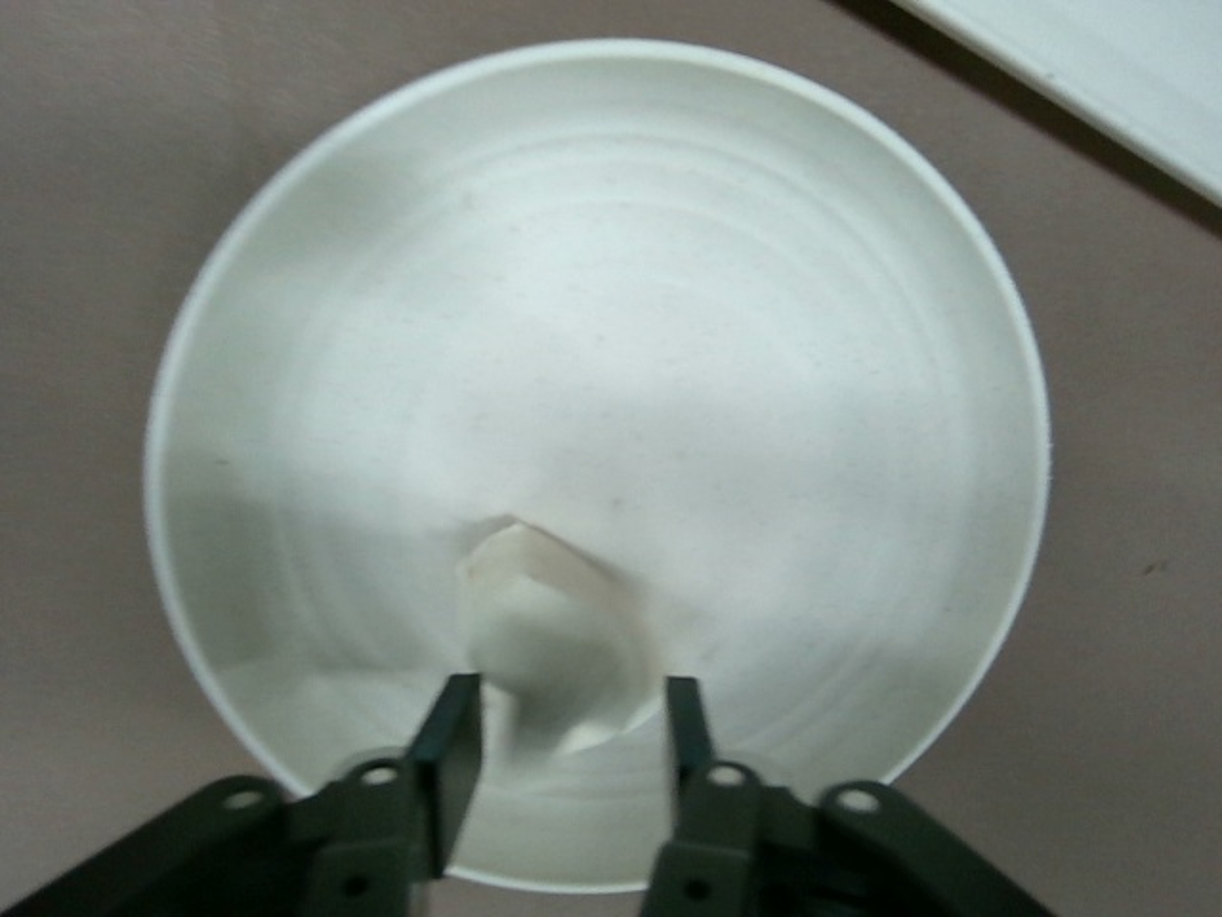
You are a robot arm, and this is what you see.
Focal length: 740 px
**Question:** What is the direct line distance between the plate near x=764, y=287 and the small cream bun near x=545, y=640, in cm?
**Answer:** 9.5

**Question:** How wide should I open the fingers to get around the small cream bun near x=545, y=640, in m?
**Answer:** 0.044

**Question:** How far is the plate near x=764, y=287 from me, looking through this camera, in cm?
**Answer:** 16.9

